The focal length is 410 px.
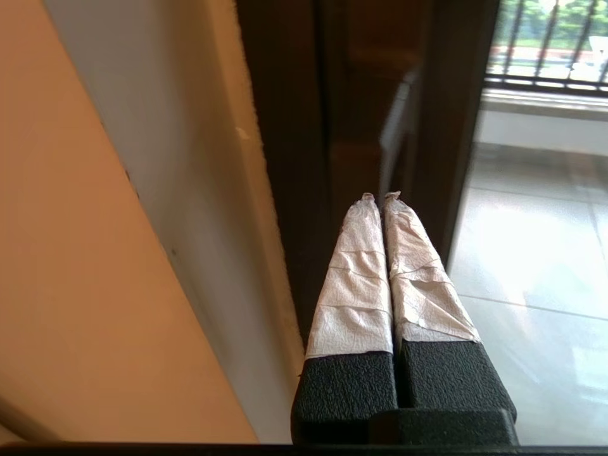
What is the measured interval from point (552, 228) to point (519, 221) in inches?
4.79

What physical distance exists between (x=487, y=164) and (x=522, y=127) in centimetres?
20.5

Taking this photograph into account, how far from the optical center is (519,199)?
161.2cm

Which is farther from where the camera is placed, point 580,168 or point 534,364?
point 580,168

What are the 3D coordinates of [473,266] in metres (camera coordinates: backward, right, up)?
(-1.417, 0.607, -0.136)

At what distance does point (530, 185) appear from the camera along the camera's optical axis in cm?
164.5

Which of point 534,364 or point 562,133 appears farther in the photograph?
point 562,133

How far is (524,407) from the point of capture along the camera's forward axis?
1.07 m

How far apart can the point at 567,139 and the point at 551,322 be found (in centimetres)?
87.4

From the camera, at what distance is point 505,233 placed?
1504mm

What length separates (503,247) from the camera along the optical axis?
1.46 metres

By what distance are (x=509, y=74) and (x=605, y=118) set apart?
424 millimetres

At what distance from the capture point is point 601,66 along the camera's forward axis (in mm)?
1530

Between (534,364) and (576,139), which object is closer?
(534,364)

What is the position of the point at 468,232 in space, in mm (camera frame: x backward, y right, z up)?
(-1524, 632, -15)

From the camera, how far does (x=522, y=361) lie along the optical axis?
116.4 centimetres

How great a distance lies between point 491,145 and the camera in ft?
5.87
